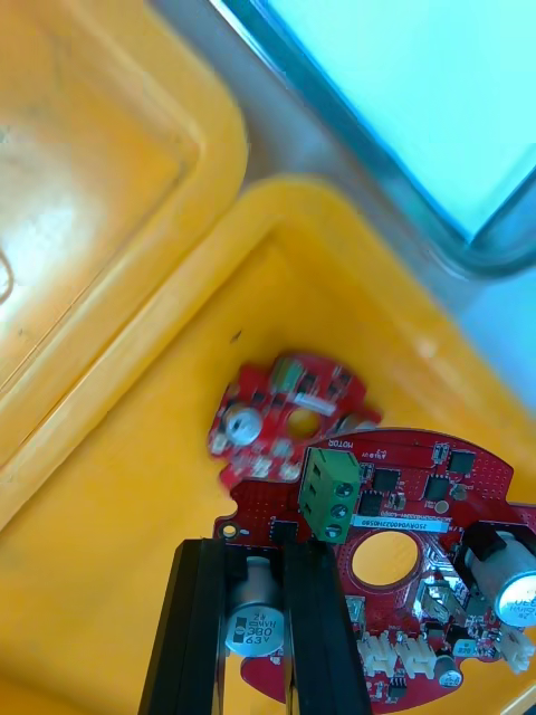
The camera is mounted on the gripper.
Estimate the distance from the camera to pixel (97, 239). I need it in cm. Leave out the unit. 19.6
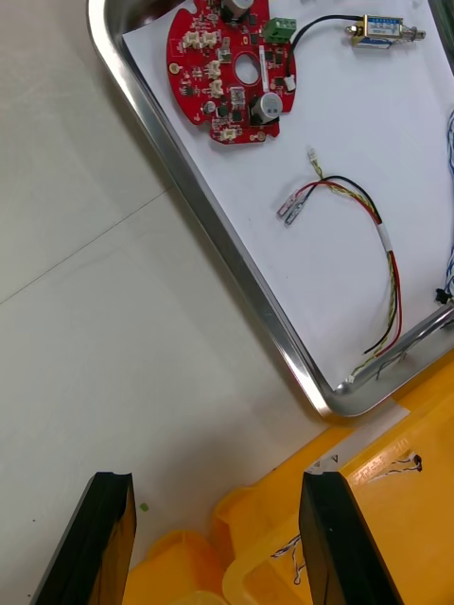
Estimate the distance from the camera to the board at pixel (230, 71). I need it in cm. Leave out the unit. 23.7
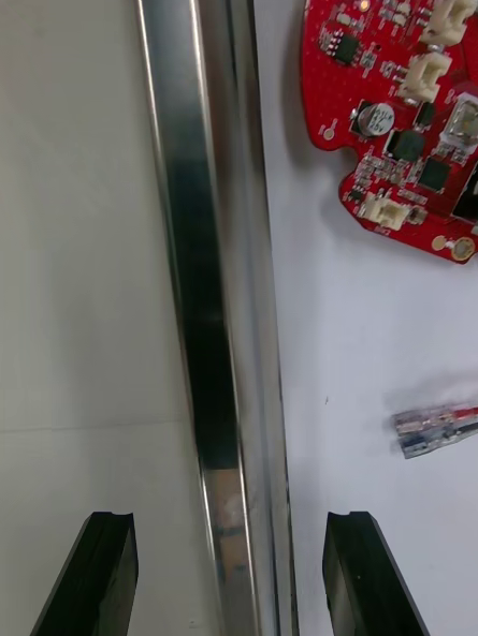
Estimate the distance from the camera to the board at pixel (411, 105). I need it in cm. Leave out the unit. 9.3
